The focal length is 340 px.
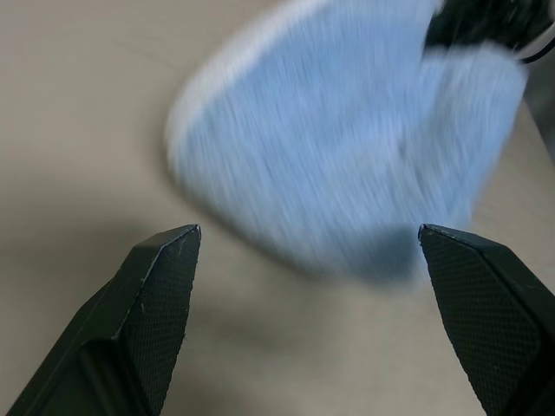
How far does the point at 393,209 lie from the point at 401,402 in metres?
0.068

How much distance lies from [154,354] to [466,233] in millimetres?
80

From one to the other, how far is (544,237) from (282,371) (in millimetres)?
181

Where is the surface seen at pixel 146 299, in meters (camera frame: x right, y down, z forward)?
(-0.025, 0.017, 0.066)

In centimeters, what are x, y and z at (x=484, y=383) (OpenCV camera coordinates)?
(4.4, 3.7, 7.2)

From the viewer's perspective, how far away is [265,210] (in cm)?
11.6

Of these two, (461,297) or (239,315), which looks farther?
(239,315)

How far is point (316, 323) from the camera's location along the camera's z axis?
0.126 meters

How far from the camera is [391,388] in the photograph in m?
0.120

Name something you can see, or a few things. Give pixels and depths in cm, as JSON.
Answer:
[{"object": "towel", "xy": [347, 147], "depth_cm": 12.5}]

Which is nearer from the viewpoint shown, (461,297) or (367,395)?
(461,297)

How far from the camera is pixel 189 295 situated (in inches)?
3.63

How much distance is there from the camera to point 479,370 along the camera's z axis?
0.073m

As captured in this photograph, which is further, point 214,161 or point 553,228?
point 553,228

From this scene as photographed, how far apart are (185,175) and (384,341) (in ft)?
0.313

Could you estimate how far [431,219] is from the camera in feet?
0.362

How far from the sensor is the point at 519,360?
0.203 feet

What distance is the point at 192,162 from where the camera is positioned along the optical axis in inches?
4.72
